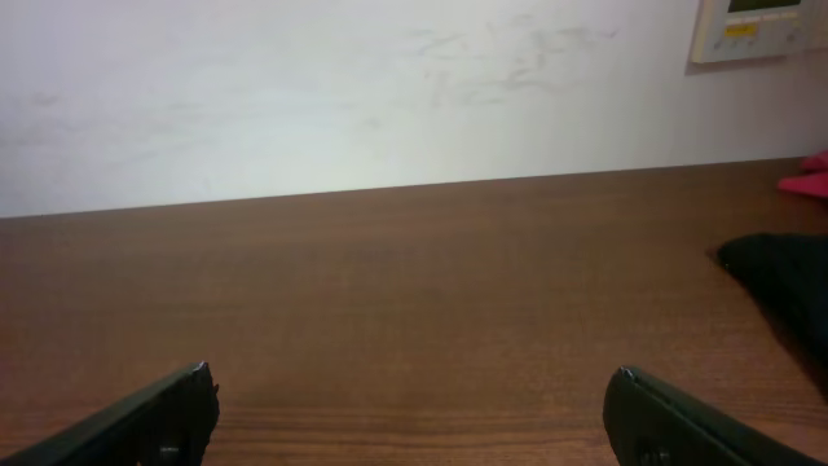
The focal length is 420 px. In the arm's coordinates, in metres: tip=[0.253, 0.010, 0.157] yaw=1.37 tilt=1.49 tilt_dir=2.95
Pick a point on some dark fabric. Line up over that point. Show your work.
Dark fabric: pixel (778, 263)
Going straight down, the gripper lands: below the picture
Gap right in the picture ≈ 0.298 m
Gap up in the picture ≈ 0.232 m
Picture right, in the arm's axes = (cos(yaw), sin(yaw)) = (cos(1.37), sin(1.37)) = (0.199, 0.980)
Picture up, in the arm's axes = (-sin(yaw), cos(yaw)) = (-0.980, 0.199)
Move = gap right × picture right + gap up × picture up = 0.298 × (0.199, 0.980) + 0.232 × (-0.980, 0.199) = (-0.168, 0.338) m
Goal = tip + move = (0.253, 0.010) + (-0.168, 0.338) = (0.085, 0.348) m
Distance to move = √((-0.168)² + 0.338²) = 0.377 m
Lined up already (within 0.02 m)? 0.377 ≥ 0.02, so no
